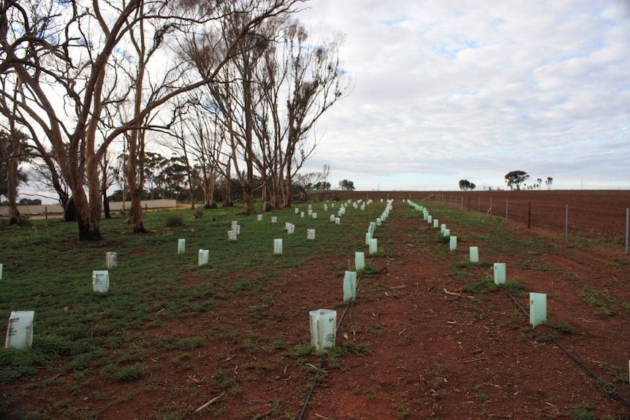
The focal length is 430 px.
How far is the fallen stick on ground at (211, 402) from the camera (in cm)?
354.6
